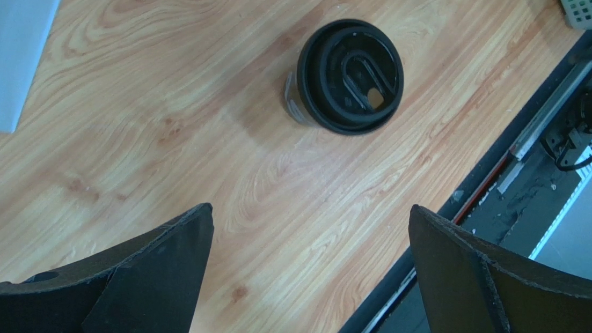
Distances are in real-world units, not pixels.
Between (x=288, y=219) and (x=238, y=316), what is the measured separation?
0.351 ft

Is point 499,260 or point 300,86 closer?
point 499,260

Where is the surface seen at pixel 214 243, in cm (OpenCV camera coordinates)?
(-7.8, 7.4, 33.7)

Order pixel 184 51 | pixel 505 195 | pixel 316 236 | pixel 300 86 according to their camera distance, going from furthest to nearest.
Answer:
pixel 505 195, pixel 316 236, pixel 184 51, pixel 300 86

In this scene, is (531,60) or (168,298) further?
(531,60)

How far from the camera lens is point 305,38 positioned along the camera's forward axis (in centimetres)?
36.2

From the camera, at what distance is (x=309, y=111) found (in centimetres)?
26.6

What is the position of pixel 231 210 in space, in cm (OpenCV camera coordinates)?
(-6.2, 4.3, 34.1)

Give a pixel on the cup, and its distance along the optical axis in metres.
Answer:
[350,76], 0.257 metres

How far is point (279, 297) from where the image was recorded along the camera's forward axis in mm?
358

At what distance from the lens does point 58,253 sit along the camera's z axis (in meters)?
0.298

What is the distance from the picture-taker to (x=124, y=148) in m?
0.312

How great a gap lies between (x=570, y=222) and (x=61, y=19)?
2.160ft

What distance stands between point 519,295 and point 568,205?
54.4cm

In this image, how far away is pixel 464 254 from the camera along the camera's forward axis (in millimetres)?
92

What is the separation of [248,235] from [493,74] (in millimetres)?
372

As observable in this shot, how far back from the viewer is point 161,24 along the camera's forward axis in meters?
0.319

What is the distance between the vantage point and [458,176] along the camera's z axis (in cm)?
42.7
